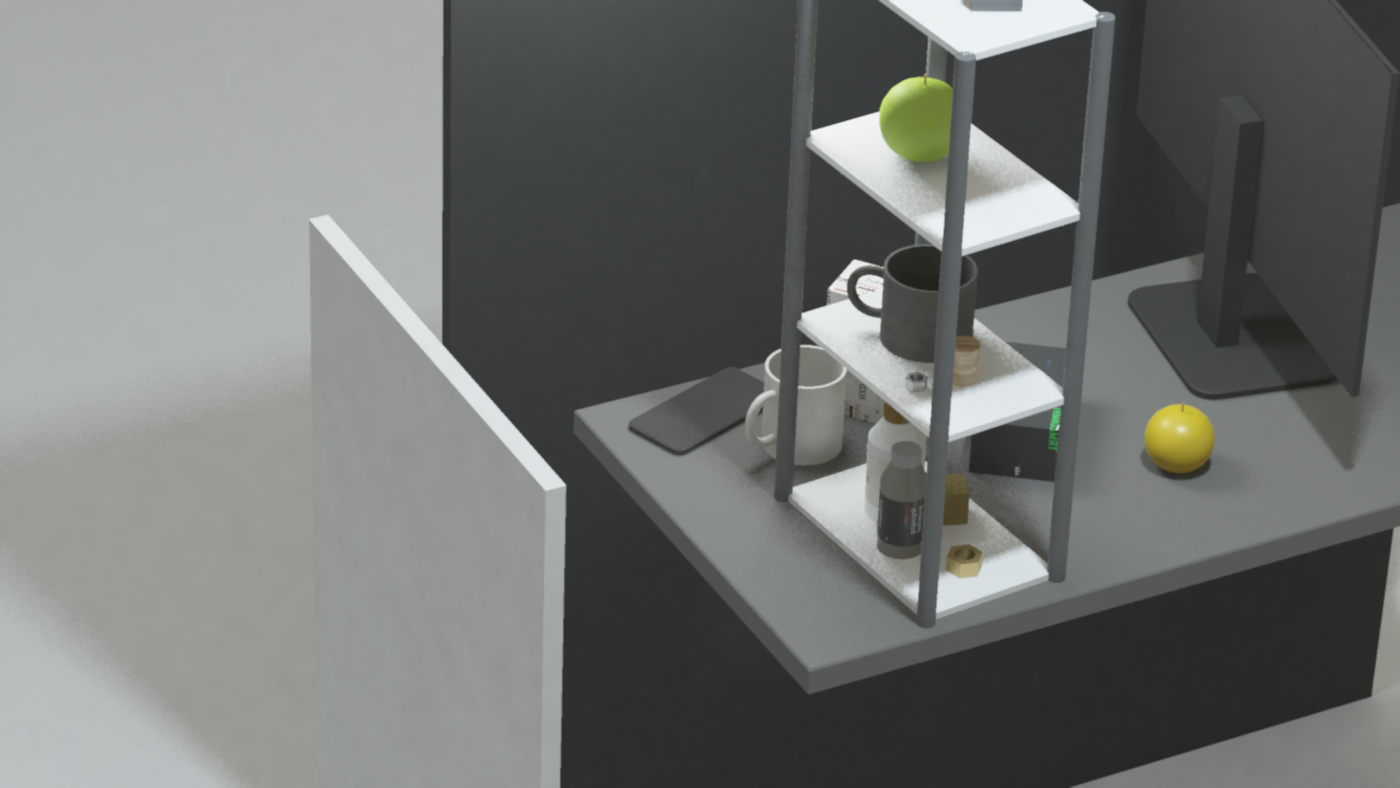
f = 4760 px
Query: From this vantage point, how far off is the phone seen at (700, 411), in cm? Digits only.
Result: 488
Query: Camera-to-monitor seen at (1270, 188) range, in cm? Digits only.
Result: 488
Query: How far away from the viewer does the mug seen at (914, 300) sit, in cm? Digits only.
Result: 455
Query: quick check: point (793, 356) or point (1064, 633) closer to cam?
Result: point (793, 356)
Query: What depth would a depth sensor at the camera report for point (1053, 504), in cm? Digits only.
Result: 461
